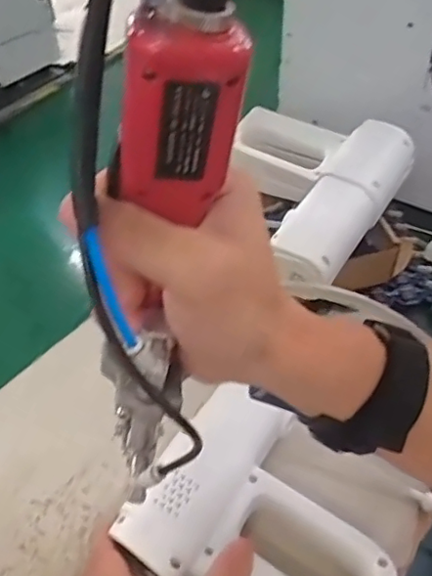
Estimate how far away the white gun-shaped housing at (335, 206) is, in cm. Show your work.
Edges: (232, 161), (413, 161)
True span ≈ 17.6 cm
Apparent span = 413 - 232 = 181 px
Focal length ≈ 590 px
Distance from the camera = focal length × true span / apparent span = 590 × 17.6 / 181 = 57.4 cm
